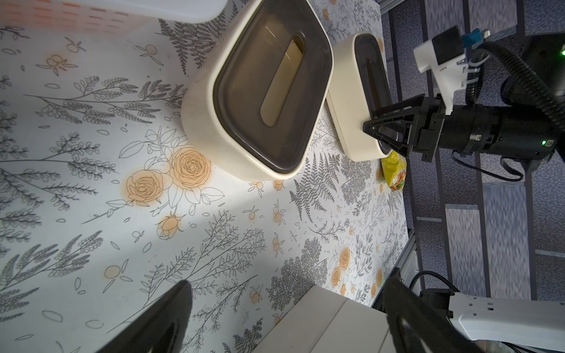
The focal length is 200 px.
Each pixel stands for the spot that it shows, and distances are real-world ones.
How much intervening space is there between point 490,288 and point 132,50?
38.60 inches

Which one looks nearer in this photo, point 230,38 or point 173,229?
point 230,38

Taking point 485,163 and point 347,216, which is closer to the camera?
point 347,216

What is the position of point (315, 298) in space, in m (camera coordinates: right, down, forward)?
(0.044, 0.168, 0.289)

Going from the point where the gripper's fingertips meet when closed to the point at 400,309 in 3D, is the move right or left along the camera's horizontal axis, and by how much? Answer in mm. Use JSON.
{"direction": "right", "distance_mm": 46}

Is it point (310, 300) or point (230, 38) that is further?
point (310, 300)

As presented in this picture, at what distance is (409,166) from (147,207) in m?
0.76

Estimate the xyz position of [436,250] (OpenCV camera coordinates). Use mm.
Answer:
(525, 245, 691)

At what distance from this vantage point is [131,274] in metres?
0.16

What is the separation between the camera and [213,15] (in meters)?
0.11

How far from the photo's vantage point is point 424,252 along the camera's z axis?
0.72m

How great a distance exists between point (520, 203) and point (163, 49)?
835 mm

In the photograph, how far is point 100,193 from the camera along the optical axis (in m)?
0.15

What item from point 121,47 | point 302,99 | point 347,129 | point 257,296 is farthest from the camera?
point 347,129

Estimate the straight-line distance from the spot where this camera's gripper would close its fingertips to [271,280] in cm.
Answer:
18.3

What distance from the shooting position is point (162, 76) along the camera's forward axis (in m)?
0.18

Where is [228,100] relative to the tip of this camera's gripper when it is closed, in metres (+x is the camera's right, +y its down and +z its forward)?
(-0.044, -0.104, 0.058)

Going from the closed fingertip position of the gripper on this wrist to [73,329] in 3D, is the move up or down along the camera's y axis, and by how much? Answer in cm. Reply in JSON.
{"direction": "down", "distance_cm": 4.9}

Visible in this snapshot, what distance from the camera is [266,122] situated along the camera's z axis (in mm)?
185

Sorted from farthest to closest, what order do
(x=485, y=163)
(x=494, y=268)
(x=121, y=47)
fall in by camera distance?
(x=494, y=268) → (x=485, y=163) → (x=121, y=47)

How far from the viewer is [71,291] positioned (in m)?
0.14

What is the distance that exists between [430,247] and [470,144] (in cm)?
59.0

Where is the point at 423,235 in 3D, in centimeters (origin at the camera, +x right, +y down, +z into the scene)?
(49.2, 20.3, 71.0)

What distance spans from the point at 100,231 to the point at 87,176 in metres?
0.04

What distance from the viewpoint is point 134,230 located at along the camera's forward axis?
0.536 ft

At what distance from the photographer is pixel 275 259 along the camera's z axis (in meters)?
0.27

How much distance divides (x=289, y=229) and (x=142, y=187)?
18.6cm
